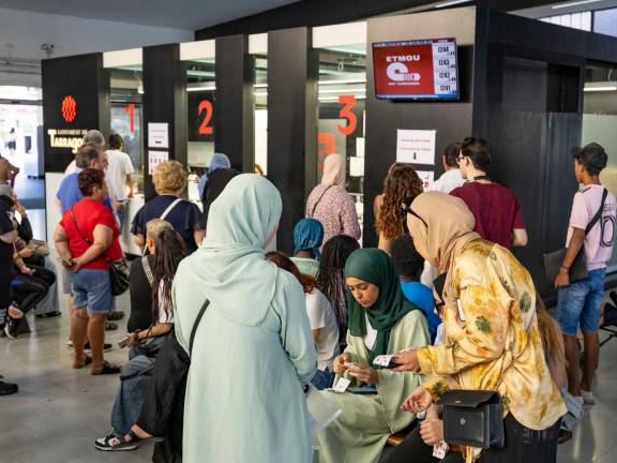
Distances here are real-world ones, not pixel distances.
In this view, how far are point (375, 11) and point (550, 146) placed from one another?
7.18 metres

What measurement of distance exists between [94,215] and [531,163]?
4240 millimetres

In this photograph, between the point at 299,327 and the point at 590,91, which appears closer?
the point at 299,327

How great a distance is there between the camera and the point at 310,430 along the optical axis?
8.30 ft

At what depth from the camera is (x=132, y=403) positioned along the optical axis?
434 centimetres

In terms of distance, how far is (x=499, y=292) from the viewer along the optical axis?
2.37 meters

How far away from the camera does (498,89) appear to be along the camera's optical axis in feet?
22.2

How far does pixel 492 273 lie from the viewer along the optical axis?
2.39 m

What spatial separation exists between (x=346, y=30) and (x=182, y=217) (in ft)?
10.1

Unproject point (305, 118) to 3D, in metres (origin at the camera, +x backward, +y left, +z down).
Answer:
(-7.99, 0.03, -1.21)

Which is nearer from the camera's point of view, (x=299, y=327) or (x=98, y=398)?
(x=299, y=327)

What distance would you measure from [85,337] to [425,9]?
32.5 ft

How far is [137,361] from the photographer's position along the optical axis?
4346 millimetres

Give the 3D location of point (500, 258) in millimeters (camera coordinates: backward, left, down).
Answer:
(-2422, -624, 89)

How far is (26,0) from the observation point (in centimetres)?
1476

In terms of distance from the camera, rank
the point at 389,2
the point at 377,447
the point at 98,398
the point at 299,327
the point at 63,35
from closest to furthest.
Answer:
the point at 299,327, the point at 377,447, the point at 98,398, the point at 389,2, the point at 63,35

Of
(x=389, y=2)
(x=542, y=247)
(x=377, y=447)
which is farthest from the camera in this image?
(x=389, y=2)

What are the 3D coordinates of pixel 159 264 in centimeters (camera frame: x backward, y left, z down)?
(-426, 86, 19)

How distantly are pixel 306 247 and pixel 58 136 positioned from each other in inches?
312

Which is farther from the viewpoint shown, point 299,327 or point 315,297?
point 315,297

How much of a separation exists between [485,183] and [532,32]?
9.36ft

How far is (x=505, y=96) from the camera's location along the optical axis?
7117 mm

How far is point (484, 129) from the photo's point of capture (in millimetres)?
6645
